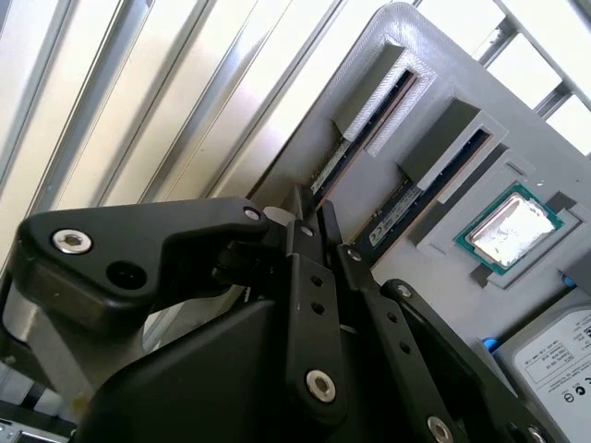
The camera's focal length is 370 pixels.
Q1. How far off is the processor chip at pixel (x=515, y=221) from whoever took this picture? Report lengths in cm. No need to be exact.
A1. 16 cm

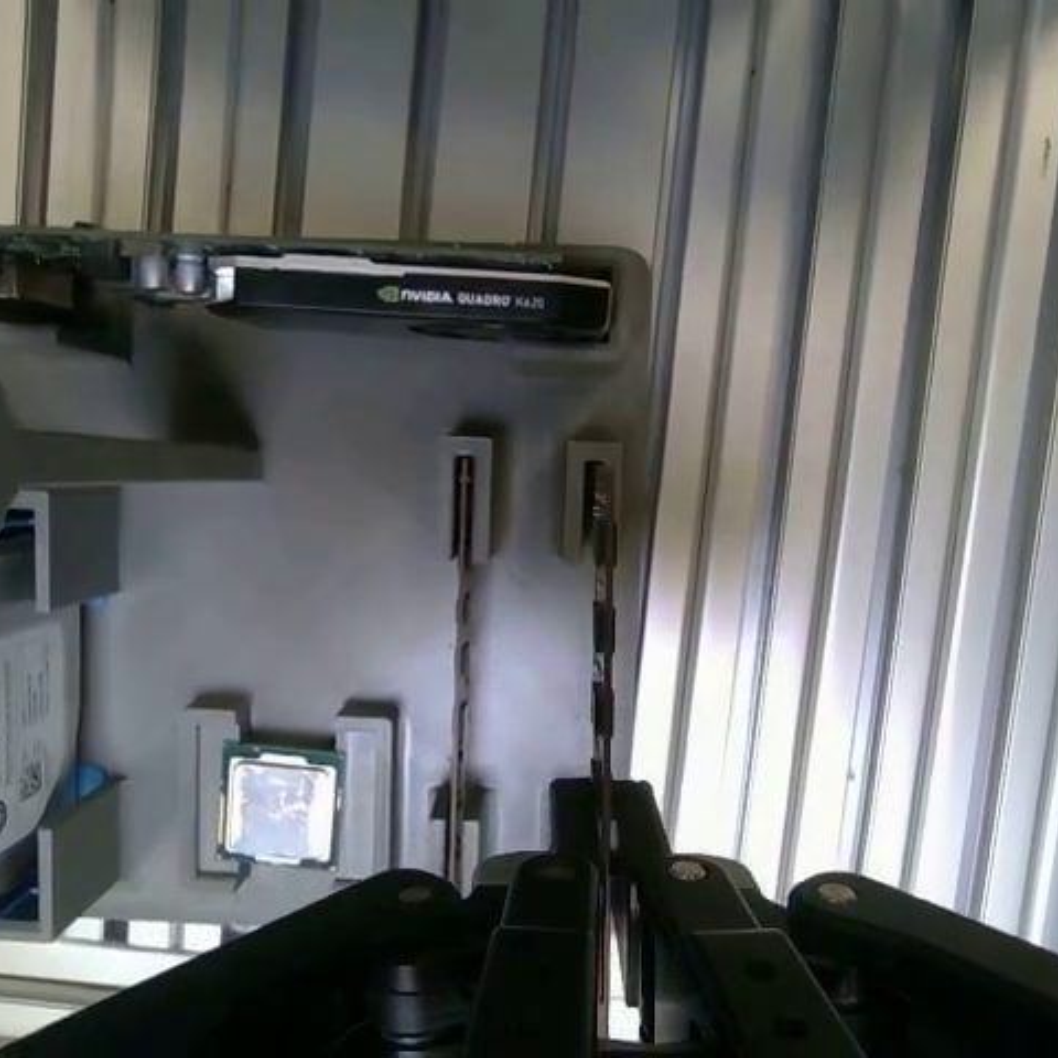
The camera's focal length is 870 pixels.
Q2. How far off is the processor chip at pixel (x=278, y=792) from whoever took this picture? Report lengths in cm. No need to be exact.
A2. 26 cm

